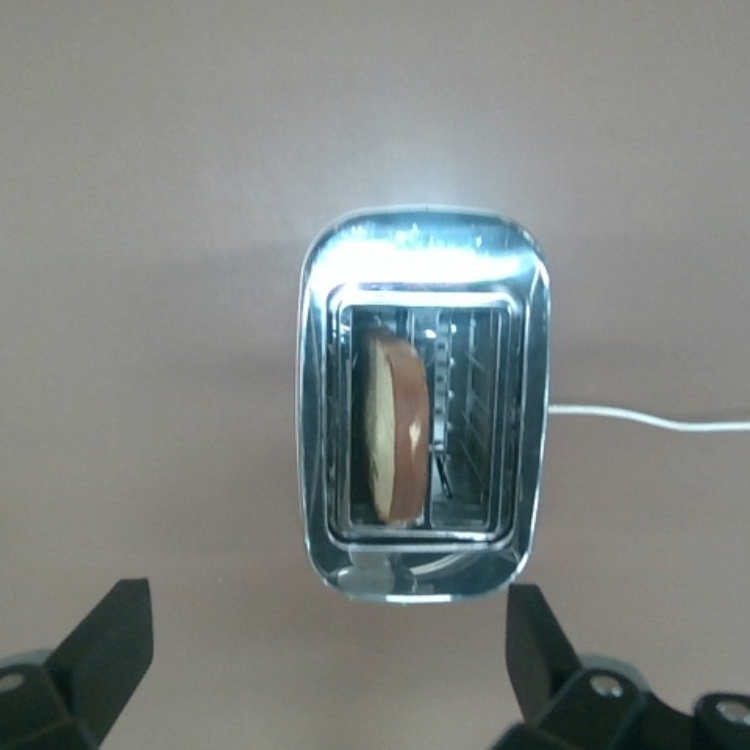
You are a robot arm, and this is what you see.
Input: Along the gripper's pointing direction, would the toaster at (x=408, y=569) lie beyond a 9 cm advance?
Output: Yes.
Input: From the camera's perspective on the wrist, up or down to point at the bread at (x=394, y=435)? Use a full sentence.
Output: In the wrist camera image, pointing straight at the bread at (x=394, y=435) requires the gripper to move up.
Input: which way to nudge the arm for the bread at (x=394, y=435), left or right
Use a full sentence.
Output: For alignment with the bread at (x=394, y=435), the direction of travel is right.
Input: how far ahead along the gripper direction is the bread at (x=394, y=435)
Use a full sentence.
Output: The bread at (x=394, y=435) lies ahead of the gripper tips, along the gripper axis, by 16.0 cm.
Input: Is the toaster at (x=408, y=569) on the left or right of the gripper as seen in the photo? Tell me briefly.
Output: Measured against the claw, the toaster at (x=408, y=569) lies right.
